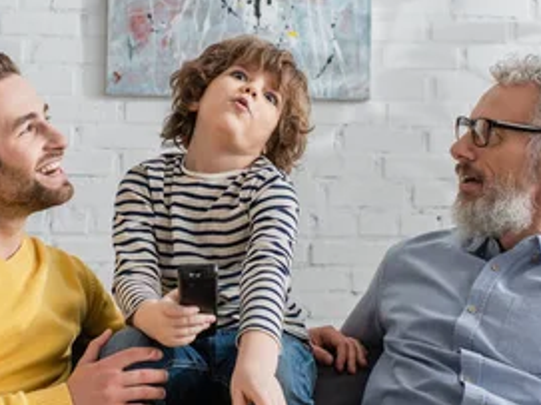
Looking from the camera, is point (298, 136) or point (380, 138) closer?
point (298, 136)

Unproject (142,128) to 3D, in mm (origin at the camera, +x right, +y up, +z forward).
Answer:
(-409, 237, 3588)

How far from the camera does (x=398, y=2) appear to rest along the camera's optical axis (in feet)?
12.1

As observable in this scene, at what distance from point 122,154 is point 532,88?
1.73 m

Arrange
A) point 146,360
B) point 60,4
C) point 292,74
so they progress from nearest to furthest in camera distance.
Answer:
point 146,360, point 292,74, point 60,4

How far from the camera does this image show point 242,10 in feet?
11.8

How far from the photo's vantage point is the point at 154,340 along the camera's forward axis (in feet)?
5.52

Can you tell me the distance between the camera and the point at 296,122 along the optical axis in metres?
2.00

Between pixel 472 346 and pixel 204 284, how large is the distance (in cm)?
60

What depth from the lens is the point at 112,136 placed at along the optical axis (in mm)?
3585

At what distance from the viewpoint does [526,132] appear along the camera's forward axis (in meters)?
2.13

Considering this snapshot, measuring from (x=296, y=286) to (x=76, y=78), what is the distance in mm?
969

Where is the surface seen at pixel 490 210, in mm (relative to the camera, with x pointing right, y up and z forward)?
(397, -14, 2078)

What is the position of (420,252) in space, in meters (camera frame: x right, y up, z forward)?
(0.28, -0.09, 2.15)

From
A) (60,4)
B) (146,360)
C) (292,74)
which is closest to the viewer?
(146,360)

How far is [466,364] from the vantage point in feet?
6.31

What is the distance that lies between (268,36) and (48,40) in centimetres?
70

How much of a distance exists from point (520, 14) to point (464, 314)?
1.96m

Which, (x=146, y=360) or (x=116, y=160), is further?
(x=116, y=160)

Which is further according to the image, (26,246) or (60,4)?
(60,4)

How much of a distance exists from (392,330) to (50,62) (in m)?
1.90

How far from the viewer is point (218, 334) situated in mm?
1788

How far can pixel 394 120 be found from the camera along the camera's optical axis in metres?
3.68
